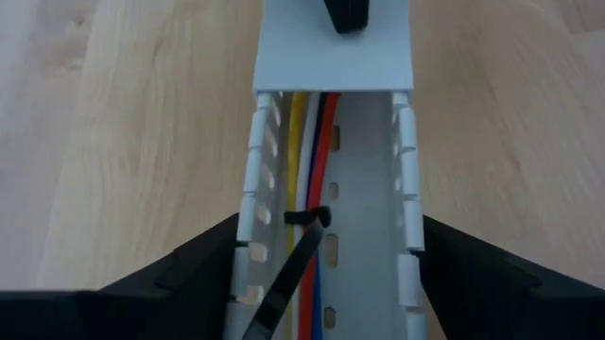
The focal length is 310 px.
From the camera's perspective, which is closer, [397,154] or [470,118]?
[397,154]

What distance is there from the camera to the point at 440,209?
4.71 inches

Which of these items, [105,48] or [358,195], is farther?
[105,48]

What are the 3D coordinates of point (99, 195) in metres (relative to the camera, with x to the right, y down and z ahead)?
(-0.095, 0.011, 0.141)

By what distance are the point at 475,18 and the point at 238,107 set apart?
125 millimetres

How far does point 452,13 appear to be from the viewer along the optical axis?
0.505 feet

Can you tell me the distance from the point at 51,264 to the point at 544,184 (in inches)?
8.19

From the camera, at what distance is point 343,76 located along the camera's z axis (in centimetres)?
9.3

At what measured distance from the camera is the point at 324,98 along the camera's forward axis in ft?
0.40

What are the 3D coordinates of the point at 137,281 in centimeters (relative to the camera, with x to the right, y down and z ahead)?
(-3.3, 2.1, 5.9)

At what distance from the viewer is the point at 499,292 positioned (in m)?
0.07

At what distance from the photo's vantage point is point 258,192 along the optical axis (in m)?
0.09

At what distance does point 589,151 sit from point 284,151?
12.3cm

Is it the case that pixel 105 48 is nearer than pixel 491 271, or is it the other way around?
pixel 491 271

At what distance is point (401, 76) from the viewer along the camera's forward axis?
0.09 m

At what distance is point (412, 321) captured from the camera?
0.246 feet

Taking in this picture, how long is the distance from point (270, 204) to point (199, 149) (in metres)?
0.06
